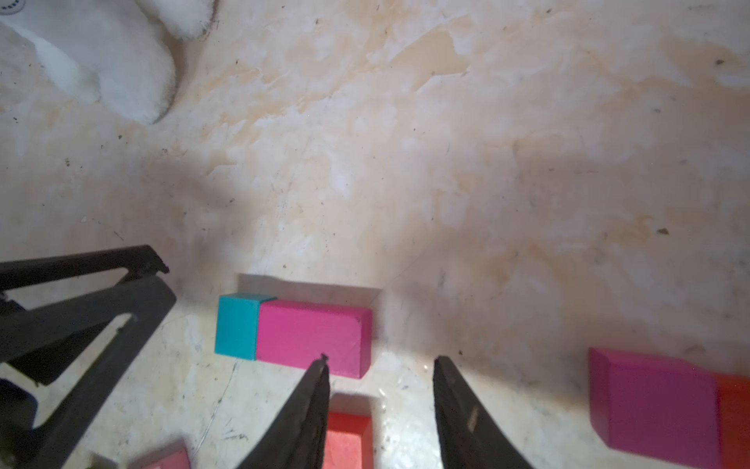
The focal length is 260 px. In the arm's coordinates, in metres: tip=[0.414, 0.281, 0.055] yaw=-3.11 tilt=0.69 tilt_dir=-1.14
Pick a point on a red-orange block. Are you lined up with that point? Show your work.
Red-orange block: pixel (350, 428)
Where the gripper would land if lowered straight down: (401, 353)
Offset right in the picture ~ -0.023 m
Offset up in the picture ~ -0.032 m
Picture right, in the arm's axes = (cos(yaw), sin(yaw)) = (cos(-3.11), sin(-3.11)) = (-1.000, -0.032)
Picture up, in the arm's axes = (-sin(yaw), cos(yaw)) = (0.032, -1.000)
Move = offset right * picture right + offset up * picture up = -0.023 * (-1.000, -0.032) + (-0.032) * (0.032, -1.000) = (0.022, 0.033) m
New position = tip + move = (0.414, 0.281) + (0.022, 0.033) = (0.436, 0.314) m
Length of the move = sqrt(0.022**2 + 0.033**2) = 0.040 m
Lined up (within 0.02 m)? 0.040 >= 0.02, so no
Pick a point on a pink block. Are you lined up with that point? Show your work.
Pink block: pixel (652, 396)
Where the gripper would land if lowered straight down: (401, 353)
Offset right in the picture ~ 0.092 m
Offset up in the picture ~ -0.003 m
Picture right, in the arm's axes = (cos(yaw), sin(yaw)) = (cos(-3.11), sin(-3.11)) = (-1.000, -0.032)
Picture up, in the arm's axes = (-sin(yaw), cos(yaw)) = (0.032, -1.000)
Move = offset right * picture right + offset up * picture up = 0.092 * (-1.000, -0.032) + (-0.003) * (0.032, -1.000) = (-0.092, 0.000) m
New position = tip + move = (0.414, 0.281) + (-0.092, 0.000) = (0.322, 0.281) m
Length of the move = sqrt((-0.092)**2 + 0.000**2) = 0.092 m
Lined up (within 0.02 m)? 0.092 >= 0.02, so no
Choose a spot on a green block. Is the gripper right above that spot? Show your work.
Green block: pixel (238, 305)
Where the gripper would land if lowered straight down: (401, 353)
Offset right in the picture ~ -0.089 m
Offset up in the picture ~ 0.020 m
Picture right, in the arm's axes = (cos(yaw), sin(yaw)) = (cos(-3.11), sin(-3.11)) = (-1.000, -0.032)
Picture up, in the arm's axes = (-sin(yaw), cos(yaw)) = (0.032, -1.000)
Move = offset right * picture right + offset up * picture up = -0.089 * (-1.000, -0.032) + 0.020 * (0.032, -1.000) = (0.090, -0.017) m
New position = tip + move = (0.414, 0.281) + (0.090, -0.017) = (0.504, 0.264) m
Length of the move = sqrt(0.090**2 + (-0.017)**2) = 0.092 m
Lined up (within 0.02 m)? 0.092 >= 0.02, so no
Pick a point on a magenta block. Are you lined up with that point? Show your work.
Magenta block: pixel (303, 331)
Where the gripper would land if lowered straight down: (401, 353)
Offset right in the picture ~ -0.048 m
Offset up in the picture ~ 0.010 m
Picture right, in the arm's axes = (cos(yaw), sin(yaw)) = (cos(-3.11), sin(-3.11)) = (-1.000, -0.032)
Picture up, in the arm's axes = (-sin(yaw), cos(yaw)) = (0.032, -1.000)
Move = offset right * picture right + offset up * picture up = -0.048 * (-1.000, -0.032) + 0.010 * (0.032, -1.000) = (0.048, -0.008) m
New position = tip + move = (0.414, 0.281) + (0.048, -0.008) = (0.462, 0.273) m
Length of the move = sqrt(0.048**2 + (-0.008)**2) = 0.049 m
Lined up (within 0.02 m)? 0.049 >= 0.02, so no
